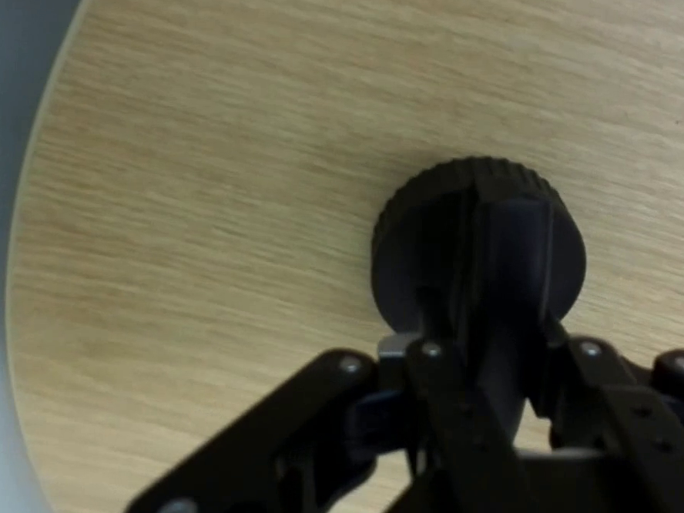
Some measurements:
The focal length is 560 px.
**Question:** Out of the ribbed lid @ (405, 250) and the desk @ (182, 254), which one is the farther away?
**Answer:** The more distant is the desk.

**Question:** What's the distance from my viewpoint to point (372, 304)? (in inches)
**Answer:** Looks like 8.4 inches.

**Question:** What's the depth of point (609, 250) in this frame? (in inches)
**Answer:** Its depth is about 7.6 inches.

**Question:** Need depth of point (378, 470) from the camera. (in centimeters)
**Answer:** Depth: 10.8 centimeters.

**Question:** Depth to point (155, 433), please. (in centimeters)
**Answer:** I'd estimate 26.0 centimeters.

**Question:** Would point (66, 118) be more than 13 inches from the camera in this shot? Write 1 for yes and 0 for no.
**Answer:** 0

